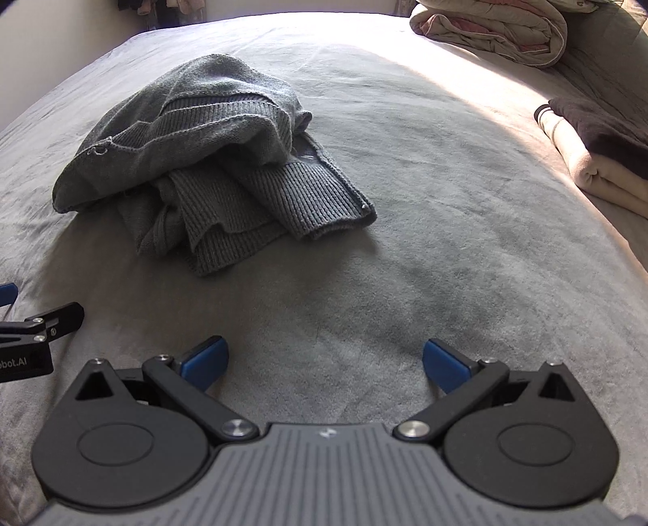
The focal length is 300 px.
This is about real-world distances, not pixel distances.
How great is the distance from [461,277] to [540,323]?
6.0cm

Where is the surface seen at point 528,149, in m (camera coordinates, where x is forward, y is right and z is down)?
(0.271, 0.232, -0.139)

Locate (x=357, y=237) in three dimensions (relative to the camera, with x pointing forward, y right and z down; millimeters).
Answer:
(182, 18, -19)

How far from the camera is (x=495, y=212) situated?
0.666 ft

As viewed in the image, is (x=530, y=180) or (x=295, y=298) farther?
(x=530, y=180)

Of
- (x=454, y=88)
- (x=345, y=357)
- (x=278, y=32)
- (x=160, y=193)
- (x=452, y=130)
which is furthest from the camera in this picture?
(x=278, y=32)

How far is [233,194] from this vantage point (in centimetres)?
17.4

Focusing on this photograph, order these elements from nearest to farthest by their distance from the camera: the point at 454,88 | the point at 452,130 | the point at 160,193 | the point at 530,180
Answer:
the point at 160,193, the point at 530,180, the point at 452,130, the point at 454,88

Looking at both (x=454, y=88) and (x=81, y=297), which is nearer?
(x=81, y=297)

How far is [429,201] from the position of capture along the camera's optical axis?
0.673 ft

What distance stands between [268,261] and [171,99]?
13.2 cm

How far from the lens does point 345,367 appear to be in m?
0.136

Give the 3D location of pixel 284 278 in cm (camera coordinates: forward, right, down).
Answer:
(16.4, -2.4, 0.6)

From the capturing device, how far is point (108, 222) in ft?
0.631

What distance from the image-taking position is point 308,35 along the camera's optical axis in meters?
0.578

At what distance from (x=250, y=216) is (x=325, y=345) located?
0.090 meters

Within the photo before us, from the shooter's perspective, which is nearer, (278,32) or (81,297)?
(81,297)

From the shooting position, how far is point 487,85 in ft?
1.285

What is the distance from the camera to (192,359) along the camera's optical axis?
97 mm

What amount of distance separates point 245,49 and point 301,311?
2.071ft

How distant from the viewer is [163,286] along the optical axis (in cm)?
16.0

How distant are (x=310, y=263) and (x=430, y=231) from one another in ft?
0.267

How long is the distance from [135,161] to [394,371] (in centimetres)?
20.0
